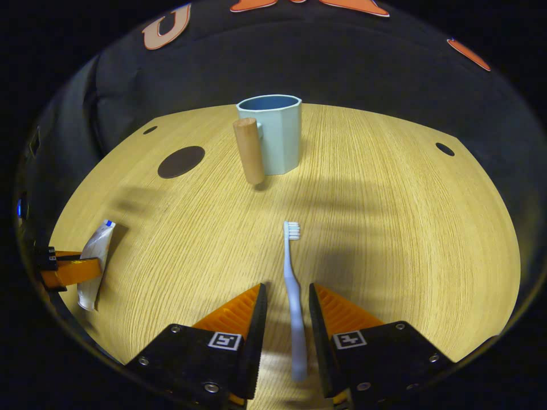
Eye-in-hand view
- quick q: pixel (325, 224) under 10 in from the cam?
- yes
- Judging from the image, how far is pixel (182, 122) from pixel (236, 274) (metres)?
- 0.497 m
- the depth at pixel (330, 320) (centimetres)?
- 8.2 cm
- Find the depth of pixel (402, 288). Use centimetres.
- 12.6 cm
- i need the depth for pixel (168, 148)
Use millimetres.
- 330 mm
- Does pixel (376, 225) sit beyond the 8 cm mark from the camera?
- yes
